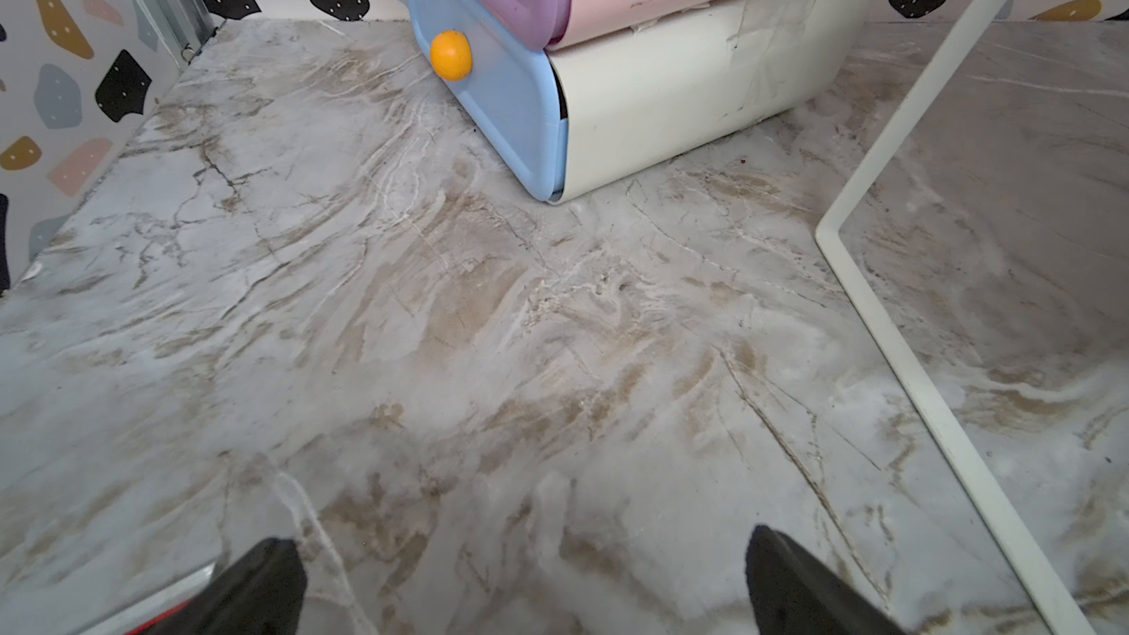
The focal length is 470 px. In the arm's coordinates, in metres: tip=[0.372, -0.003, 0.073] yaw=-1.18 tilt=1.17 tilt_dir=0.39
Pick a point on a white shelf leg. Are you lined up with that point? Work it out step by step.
White shelf leg: at (945, 61)
Where the gripper would land if lowered straight down: (524, 612)
Error right in the picture ≈ 0.153 m
Error up in the picture ≈ 0.146 m
Picture right, in the arm's axes = (cos(yaw), sin(yaw)) = (cos(-1.18), sin(-1.18)) = (0.381, -0.925)
Picture up, in the arm's axes = (-sin(yaw), cos(yaw)) = (0.925, 0.381)
Move = error right × picture right + error up × picture up = 0.153 × (0.381, -0.925) + 0.146 × (0.925, 0.381) = (0.193, -0.086) m
Target = tip + move = (0.372, -0.003) + (0.193, -0.086) = (0.565, -0.089) m
Distance to move = √(0.193² + (-0.086)²) = 0.211 m
Lined up (within 0.02 m)? 0.211 ≥ 0.02, so no
